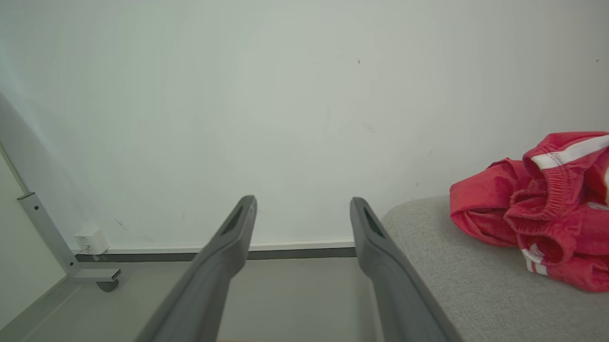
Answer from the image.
Query: Estimate the distance from the camera to the spot at pixel (51,302).
Result: 709 millimetres
Query: dist the spot at pixel (188,159) to the spot at pixel (348,319)?
Result: 641 millimetres
Query: Determine whether the spot at pixel (188,159) is located at a distance greater than 2000 millimetres from the camera. Yes or no?
Result: No
Query: depth from camera for the spot at pixel (204,295)
Result: 63 millimetres
Query: Tell me how far it is between the spot at pixel (461,11) and the spot at pixel (204,295).
Result: 696 millimetres
Query: Quick one: depth of the spot at pixel (365,157)?
Result: 666 millimetres
Query: How much is the distance from the spot at pixel (181,96) to the spot at pixel (365,157)?
Result: 529 millimetres
Query: Estimate the distance from the camera to the spot at pixel (348,319).
Result: 586 millimetres
